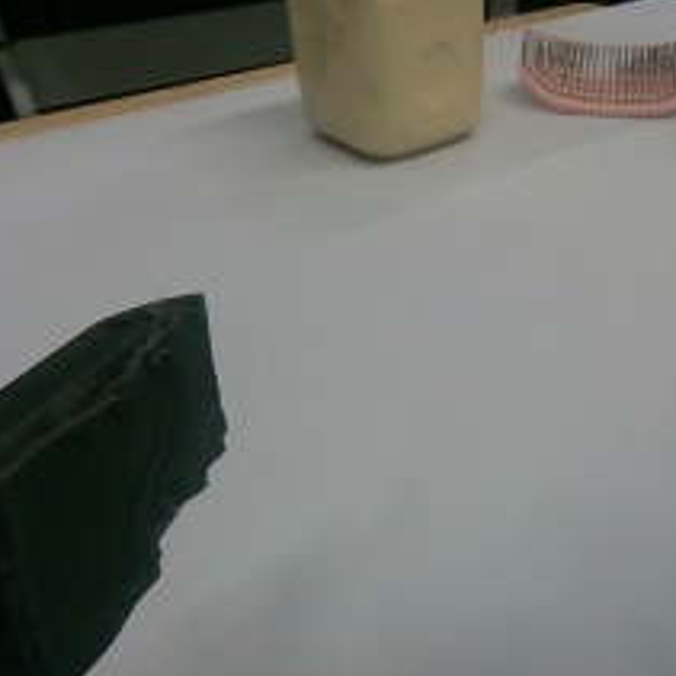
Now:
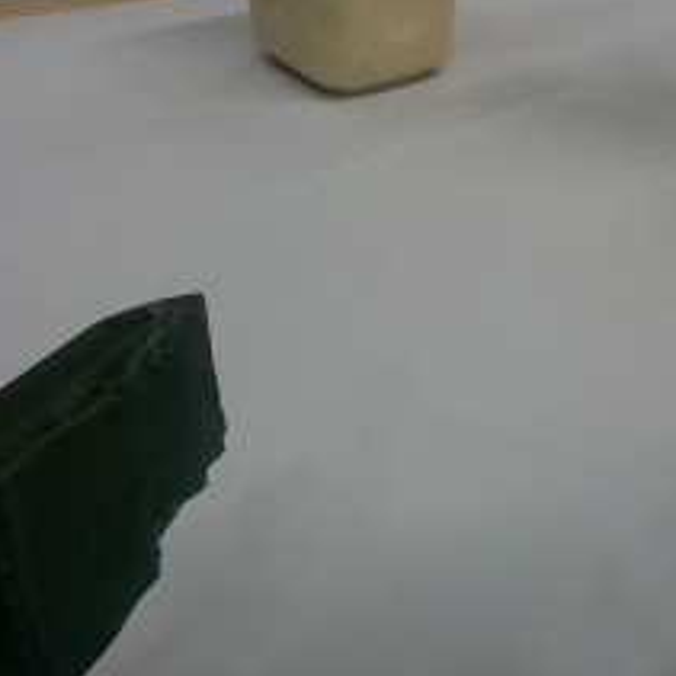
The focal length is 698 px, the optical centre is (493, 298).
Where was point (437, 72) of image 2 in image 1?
[471, 134]
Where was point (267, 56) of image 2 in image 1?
[317, 132]
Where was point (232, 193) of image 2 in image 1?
[292, 251]
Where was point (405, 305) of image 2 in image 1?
[454, 335]
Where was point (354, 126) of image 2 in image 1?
[398, 187]
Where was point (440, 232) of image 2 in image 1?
[482, 271]
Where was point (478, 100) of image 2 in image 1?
[510, 157]
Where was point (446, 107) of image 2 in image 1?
[481, 164]
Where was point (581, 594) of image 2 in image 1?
[634, 574]
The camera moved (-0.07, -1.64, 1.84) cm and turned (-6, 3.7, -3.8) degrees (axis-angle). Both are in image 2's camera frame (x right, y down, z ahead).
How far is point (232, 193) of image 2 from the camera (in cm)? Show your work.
In image 1: (292, 251)
Lens distortion: small
Corrected for the turn = (292, 251) rotated by (6, -3.7, 3.8) degrees = (245, 160)
Shift in y = 160 − 193 = -33 px
Pixels from centre = 160 − 298 = -138 px
Depth = (focal length × move down − pixels from centre × move ahead) ÷ shift = (698 × (-1.64) − (-138) × 1.84) ÷ (-33) = (-1144.72 − (-253.92)) ÷ (-33) = -890.8 ÷ (-33) = 27.0 cm
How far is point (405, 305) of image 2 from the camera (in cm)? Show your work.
In image 1: (454, 335)
Lens distortion: small
Corrected for the turn = (454, 335) rotated by (6, -3.7, 3.8) degrees = (409, 258)
Shift in y = 258 − 305 = -47 px
Pixels from centre = 258 − 298 = -40 px
Depth = (focal length × move down − pixels from centre × move ahead) ÷ shift = (698 × (-1.64) − (-40) × 1.84) ÷ (-47) = (-1144.72 − (-73.6)) ÷ (-47) = -1071.12 ÷ (-47) = 22.8 cm
